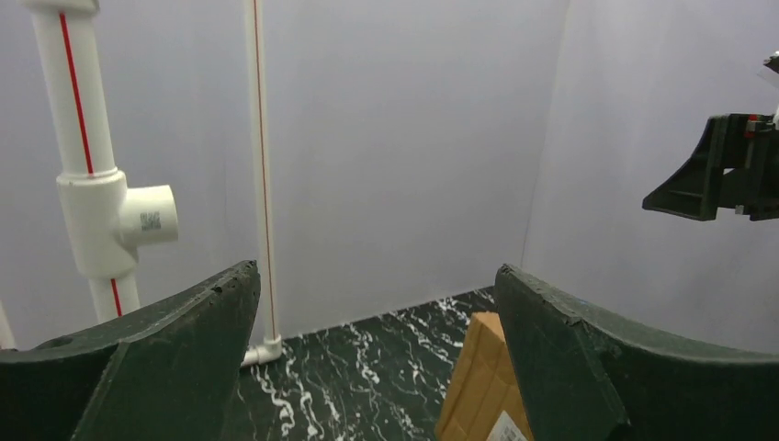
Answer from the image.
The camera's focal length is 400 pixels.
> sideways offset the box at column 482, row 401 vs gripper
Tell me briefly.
0.134 metres to the right, roughly.
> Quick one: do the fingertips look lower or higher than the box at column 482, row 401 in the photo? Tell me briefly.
The fingertips are higher in the photo.
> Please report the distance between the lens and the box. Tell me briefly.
Estimated at 0.516 metres.
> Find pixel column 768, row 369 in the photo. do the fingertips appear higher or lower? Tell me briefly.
The fingertips are higher in the photo.
